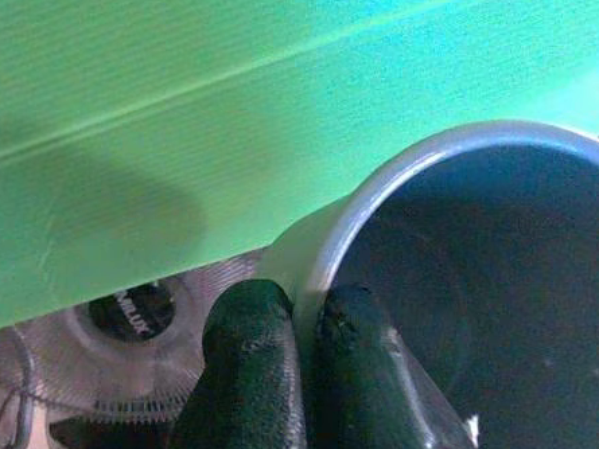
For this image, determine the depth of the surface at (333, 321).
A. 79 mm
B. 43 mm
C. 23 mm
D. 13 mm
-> A
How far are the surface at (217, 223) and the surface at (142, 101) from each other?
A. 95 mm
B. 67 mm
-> B
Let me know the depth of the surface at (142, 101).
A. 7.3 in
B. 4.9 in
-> A
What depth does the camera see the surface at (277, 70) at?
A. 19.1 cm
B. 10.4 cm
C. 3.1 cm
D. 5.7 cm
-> A
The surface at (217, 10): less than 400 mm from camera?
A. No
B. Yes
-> B
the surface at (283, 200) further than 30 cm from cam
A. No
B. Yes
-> A
